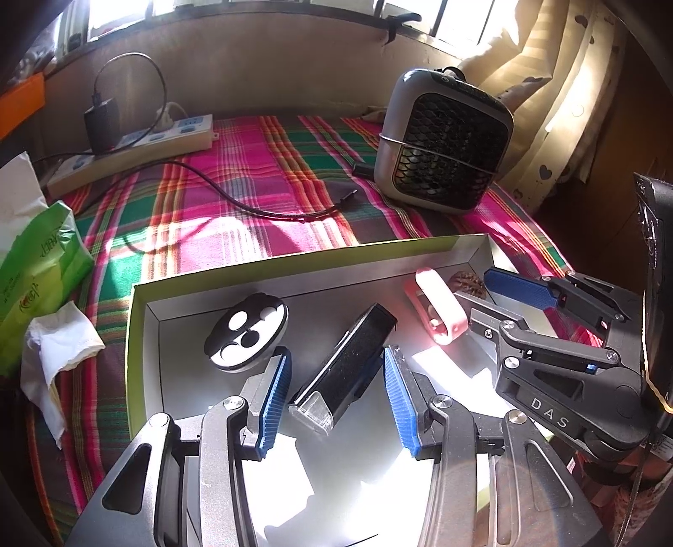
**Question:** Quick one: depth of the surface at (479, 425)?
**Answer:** About 6.7 centimetres.

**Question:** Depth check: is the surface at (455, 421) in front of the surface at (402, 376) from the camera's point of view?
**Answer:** Yep.

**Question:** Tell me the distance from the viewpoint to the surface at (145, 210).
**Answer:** About 17.7 centimetres.

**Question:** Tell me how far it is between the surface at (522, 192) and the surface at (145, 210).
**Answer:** About 96.9 centimetres.

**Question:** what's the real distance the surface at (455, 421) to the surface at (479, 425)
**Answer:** About 1.2 centimetres.

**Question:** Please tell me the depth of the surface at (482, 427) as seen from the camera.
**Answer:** About 6.6 centimetres.

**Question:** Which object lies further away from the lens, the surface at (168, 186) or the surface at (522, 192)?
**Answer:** The surface at (522, 192).

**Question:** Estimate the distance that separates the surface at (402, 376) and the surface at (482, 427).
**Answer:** About 3.7 centimetres.

